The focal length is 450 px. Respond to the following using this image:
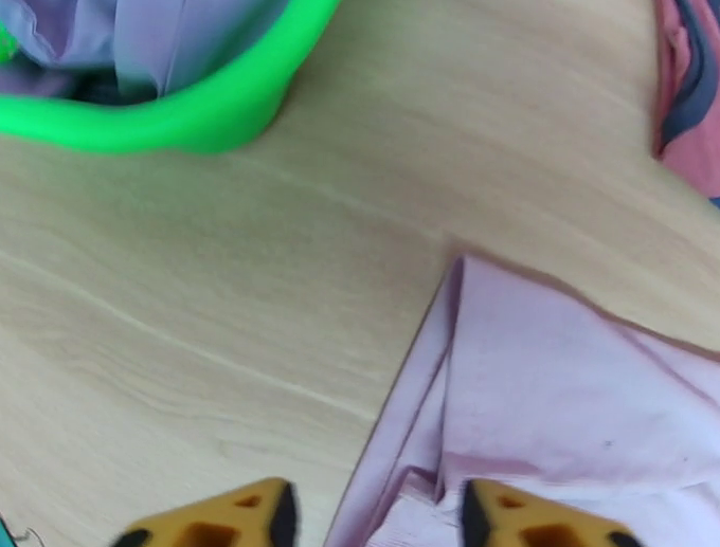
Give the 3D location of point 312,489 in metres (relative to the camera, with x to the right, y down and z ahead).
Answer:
(-0.023, 0.100, 0.189)

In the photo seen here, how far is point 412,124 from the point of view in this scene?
8.53 inches

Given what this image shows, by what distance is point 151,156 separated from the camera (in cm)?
21.2

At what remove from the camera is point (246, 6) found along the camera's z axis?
0.527 ft

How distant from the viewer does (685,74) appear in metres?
0.21

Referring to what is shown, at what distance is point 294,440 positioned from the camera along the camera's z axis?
7.57 inches

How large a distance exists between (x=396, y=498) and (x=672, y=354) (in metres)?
0.17

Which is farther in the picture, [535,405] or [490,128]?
[490,128]

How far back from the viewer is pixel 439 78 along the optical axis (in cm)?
22.1

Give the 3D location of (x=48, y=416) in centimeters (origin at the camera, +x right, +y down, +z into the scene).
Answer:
(-17.6, 7.9, 18.9)

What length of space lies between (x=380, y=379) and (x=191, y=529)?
0.14m

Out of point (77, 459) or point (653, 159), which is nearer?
point (77, 459)

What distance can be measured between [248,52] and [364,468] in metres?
0.17

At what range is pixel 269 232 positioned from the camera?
207mm

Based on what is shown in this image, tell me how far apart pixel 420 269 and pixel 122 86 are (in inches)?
6.47

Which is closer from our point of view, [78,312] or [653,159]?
[78,312]

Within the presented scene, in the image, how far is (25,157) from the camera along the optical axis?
0.696 feet

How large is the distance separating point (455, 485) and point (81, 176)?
0.26m

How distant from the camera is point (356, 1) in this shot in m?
0.23

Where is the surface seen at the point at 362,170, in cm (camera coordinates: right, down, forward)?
(0.1, -5.0, 21.2)

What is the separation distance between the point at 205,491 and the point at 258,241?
0.12 m
